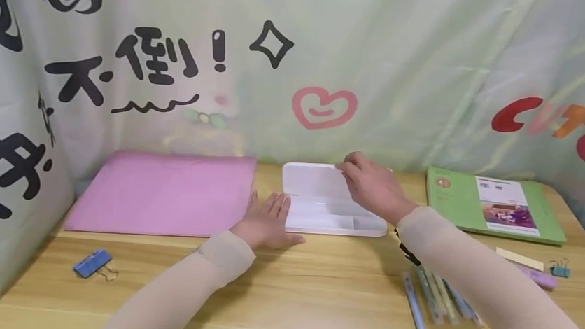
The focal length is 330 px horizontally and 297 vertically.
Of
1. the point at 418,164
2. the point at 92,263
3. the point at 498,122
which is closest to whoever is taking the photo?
the point at 92,263

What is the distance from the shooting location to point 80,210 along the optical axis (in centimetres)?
62.8

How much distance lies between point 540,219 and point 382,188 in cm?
35.3

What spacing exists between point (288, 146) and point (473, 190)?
15.67 inches

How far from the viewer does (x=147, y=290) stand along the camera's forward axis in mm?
378

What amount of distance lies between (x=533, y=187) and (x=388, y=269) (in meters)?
0.389

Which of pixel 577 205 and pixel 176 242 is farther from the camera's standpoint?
pixel 577 205

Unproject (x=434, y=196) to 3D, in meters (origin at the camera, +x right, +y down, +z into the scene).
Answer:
(0.285, 0.070, 0.650)

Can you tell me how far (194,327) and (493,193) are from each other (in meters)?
0.624

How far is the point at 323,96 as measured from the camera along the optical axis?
2.028 ft

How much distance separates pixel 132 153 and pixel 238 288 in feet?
1.538

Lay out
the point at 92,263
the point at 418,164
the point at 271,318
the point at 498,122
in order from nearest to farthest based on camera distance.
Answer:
the point at 271,318 → the point at 92,263 → the point at 498,122 → the point at 418,164

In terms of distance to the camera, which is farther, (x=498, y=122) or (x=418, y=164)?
(x=418, y=164)

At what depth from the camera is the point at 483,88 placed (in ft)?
1.895

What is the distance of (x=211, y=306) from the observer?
1.561 feet

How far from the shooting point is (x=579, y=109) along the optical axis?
1.957 ft

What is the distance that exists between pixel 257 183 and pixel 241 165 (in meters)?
0.073

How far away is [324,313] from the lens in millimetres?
471

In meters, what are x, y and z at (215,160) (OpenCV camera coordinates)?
(-0.175, -0.008, 0.757)

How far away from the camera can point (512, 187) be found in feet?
2.211

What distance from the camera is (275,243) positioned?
1.671 feet

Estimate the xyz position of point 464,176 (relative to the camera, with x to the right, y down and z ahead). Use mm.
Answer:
(371, 28, 700)
